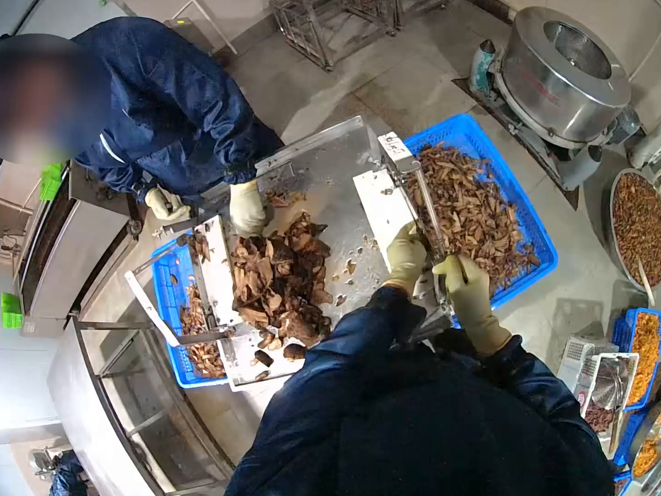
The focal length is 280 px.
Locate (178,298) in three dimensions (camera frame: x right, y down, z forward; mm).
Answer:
(-686, 229, 1123)

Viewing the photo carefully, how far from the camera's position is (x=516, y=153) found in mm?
1291

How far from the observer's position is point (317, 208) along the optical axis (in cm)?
73.1

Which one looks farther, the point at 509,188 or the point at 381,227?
the point at 509,188

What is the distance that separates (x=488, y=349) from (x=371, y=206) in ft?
1.398

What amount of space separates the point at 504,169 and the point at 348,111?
1242 millimetres

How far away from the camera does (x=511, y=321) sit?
1303 mm

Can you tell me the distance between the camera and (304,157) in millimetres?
767

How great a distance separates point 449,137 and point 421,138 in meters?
0.111

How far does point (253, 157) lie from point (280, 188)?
160 millimetres

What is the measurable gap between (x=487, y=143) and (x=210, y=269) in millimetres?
991

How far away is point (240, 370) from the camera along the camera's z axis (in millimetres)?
704

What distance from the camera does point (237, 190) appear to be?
638 mm

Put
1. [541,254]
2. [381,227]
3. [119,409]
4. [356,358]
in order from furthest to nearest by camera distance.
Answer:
[119,409] > [541,254] > [381,227] > [356,358]

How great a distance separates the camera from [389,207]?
0.657 meters

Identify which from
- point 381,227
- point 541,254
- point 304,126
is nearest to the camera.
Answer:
point 381,227

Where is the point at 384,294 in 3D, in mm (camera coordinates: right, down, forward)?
(94, 81, 477)

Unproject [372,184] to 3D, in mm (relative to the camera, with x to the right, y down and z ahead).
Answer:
(104, -156, 681)

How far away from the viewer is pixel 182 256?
1202 mm

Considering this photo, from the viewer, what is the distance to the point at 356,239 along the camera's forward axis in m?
0.687

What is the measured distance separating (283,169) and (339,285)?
367mm

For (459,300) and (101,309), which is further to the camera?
(101,309)

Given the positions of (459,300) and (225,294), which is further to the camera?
(225,294)
